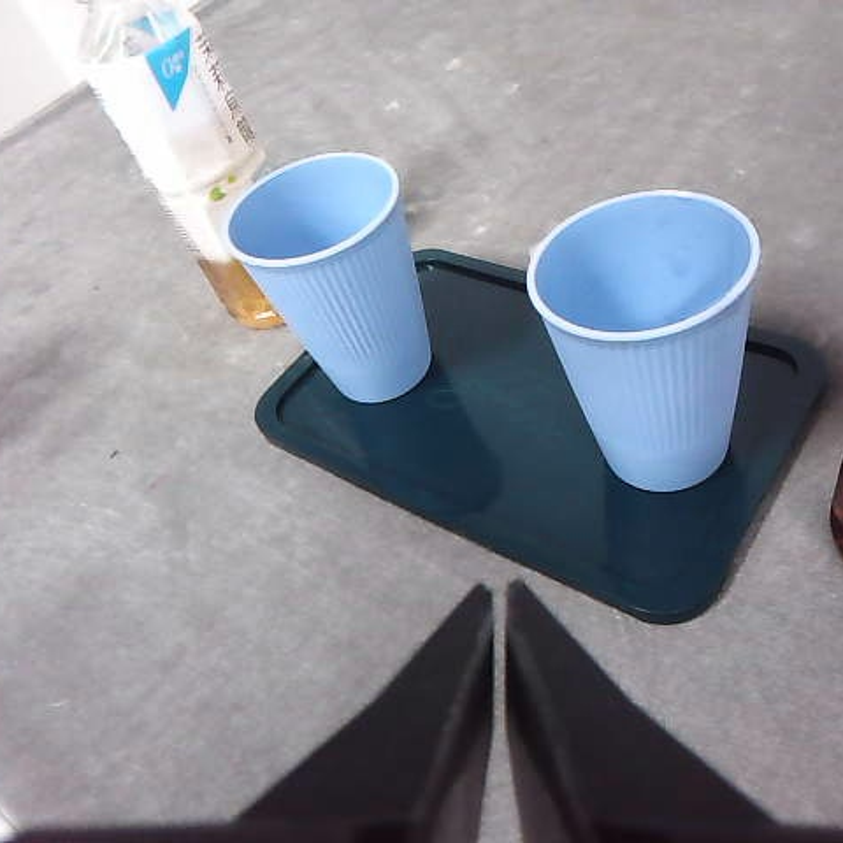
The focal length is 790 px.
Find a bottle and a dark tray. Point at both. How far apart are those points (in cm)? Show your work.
Bottle: pixel (155, 74), depth ≈ 37.9 cm
Dark tray: pixel (487, 448), depth ≈ 38.9 cm
Gap across the image ≈ 23.8 cm
Depth gap = 38.9 - 37.9 = 1.0 cm
Straight-line distance = √(gap across the image² + depth gap²) = √(23.8² + 1.0²) = 23.8 cm
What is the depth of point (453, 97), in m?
0.630
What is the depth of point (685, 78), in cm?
57.1
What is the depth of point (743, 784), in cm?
27.3
